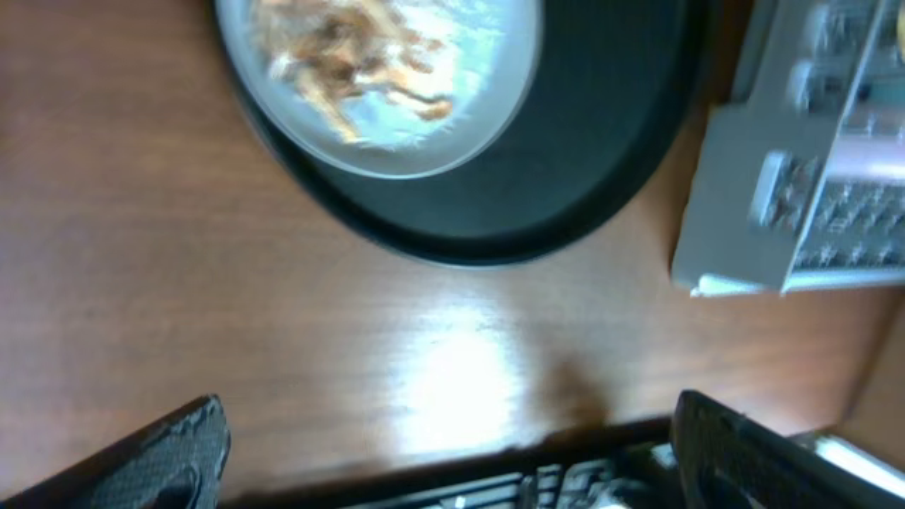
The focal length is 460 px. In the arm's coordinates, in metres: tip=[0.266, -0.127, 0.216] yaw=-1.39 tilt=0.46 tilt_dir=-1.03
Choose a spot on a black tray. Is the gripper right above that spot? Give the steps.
Black tray: pixel (488, 214)
Going straight down, the gripper lands at: (304, 210)
Error right in the picture ≈ 0.133 m
Error up in the picture ≈ -0.012 m
Picture right, in the arm's axes = (cos(yaw), sin(yaw)) = (cos(-1.39), sin(-1.39)) = (0.180, -0.984)
Picture up, in the arm's axes = (-sin(yaw), cos(yaw)) = (0.984, 0.180)
Move = error right · picture right + error up · picture up = 0.133 · (0.180, -0.984) + (-0.012) · (0.984, 0.180) = (0.012, -0.133) m
New position = tip + move = (0.266, -0.127) + (0.012, -0.133) = (0.278, -0.260) m
Length of the move = √(0.012² + (-0.133)²) = 0.134 m
Lined up (within 0.02 m)? 0.134 ≥ 0.02, so no
